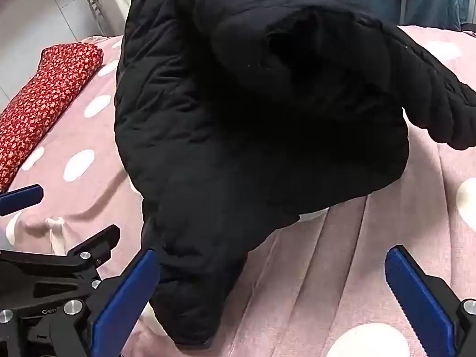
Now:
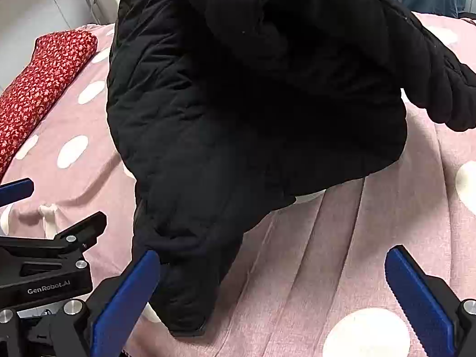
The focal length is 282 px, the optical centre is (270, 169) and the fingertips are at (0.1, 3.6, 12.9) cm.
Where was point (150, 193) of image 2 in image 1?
[159, 211]
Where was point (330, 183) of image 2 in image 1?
[333, 201]
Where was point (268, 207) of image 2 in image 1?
[273, 225]
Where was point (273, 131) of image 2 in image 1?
[277, 151]
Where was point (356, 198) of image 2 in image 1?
[358, 215]
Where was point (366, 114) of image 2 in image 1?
[368, 133]
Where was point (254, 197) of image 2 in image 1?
[259, 215]
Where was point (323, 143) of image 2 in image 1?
[326, 164]
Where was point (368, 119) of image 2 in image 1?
[370, 138]
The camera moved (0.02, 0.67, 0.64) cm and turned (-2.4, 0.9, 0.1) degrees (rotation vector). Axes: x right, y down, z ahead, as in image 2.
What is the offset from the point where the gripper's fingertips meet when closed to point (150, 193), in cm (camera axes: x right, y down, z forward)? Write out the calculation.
Match in image 1: (159, 211)
Lens distortion: small
With the camera's turn undone = (159, 211) rotated by (2.4, -0.9, -0.1) degrees = (155, 199)
Shift in y = 199 - 193 = 6 px, too small to triangulate
Depth ≈ 17.3 cm
Right of the camera ≈ -7.9 cm
Down from the camera ≈ 1.6 cm
From the fingertips = (right, down, depth) - fingertips = (-7.9, 1.6, 17.3) - (0.1, 3.6, 12.9) = (-8.0, -2.0, 4.4) cm
Between the fingers? no
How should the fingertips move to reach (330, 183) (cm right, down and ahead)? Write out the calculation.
Match in image 1: (333, 201)
Lens distortion: small
With the camera's turn undone = (333, 201) rotated by (2.4, -0.9, -0.1) degrees = (328, 189)
Shift in y = 189 - 183 = 6 px, too small to triangulate
Depth ≈ 27.2 cm
Right of the camera = (x - centre x) * depth / focal length = (330 - 270) * 27.2 / 282 = 5.8 cm
Down from the camera = (y - centre y) * depth / focal length = (183 - 169) * 27.2 / 282 = 1.4 cm
From the fingertips = (right, down, depth) - fingertips = (5.8, 1.4, 27.2) - (0.1, 3.6, 12.9) = (5.7, -2.2, 14.3) cm
Between the fingers? no
